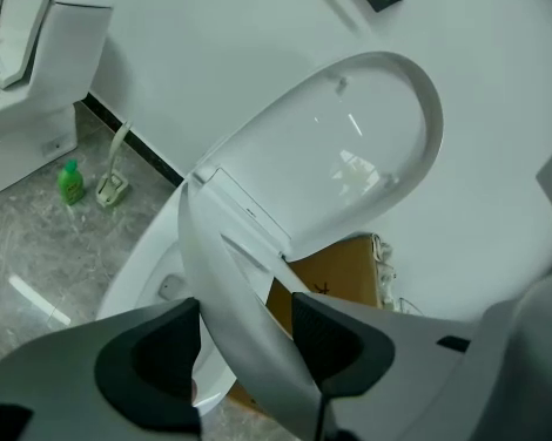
Prompt: depth of the lid at (357, 140)
A: 24.1cm
B: 34.8cm
C: 16.6cm
Response: B

Prompt: Of point (199, 133) and point (348, 120), which one is farther from the camera?
A: point (199, 133)
B: point (348, 120)
Response: A

Prompt: Work out how far point (314, 120) is from the camera's viewpoint.
A: 20.5cm
B: 13.1cm
C: 32.3cm
Response: C

Prompt: Point (406, 187) — depth?
A: 24.0cm
B: 38.8cm
Response: B

